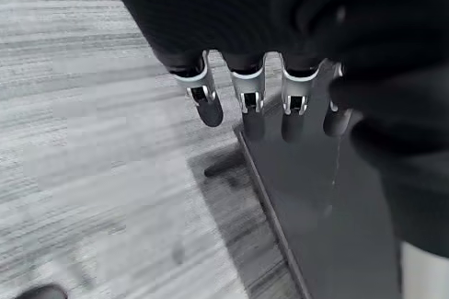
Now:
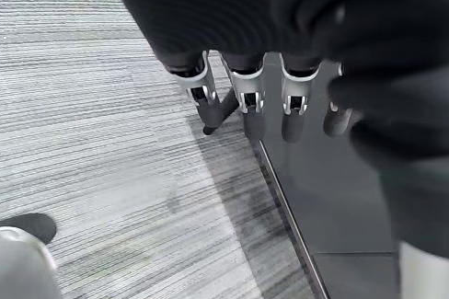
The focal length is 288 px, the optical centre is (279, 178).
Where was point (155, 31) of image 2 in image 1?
on the gripper
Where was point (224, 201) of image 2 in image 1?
[226, 244]
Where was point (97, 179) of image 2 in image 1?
[102, 241]
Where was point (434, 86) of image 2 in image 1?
on the gripper
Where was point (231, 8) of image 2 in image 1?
on the gripper
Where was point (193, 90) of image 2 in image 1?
on the gripper
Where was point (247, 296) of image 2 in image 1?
out of view
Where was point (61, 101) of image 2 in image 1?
[58, 161]
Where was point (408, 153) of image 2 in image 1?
on the gripper
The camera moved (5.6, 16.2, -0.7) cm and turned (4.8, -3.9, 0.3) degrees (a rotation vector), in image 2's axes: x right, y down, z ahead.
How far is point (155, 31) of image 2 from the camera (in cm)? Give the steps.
Same point in image 1: it moves with the camera, so can't triangulate
Estimated depth: about 8.4 cm
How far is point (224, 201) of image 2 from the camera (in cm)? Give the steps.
Same point in image 1: (226, 244)
Lens distortion: small
Corrected for the turn = (226, 244) rotated by (-4.8, 3.9, -0.3) degrees = (245, 269)
Disparity in y = 269 - 201 = 68 px
Pixels from centre = 269 - 178 = 91 px
Depth = (focal length * move down - pixels from centre * move ahead) / disparity = (288 * 16.2 - 91 * (-0.7)) / 68 = (4665.6 - (-63.7)) / 68 = 4729.3 / 68 = 69.5 cm
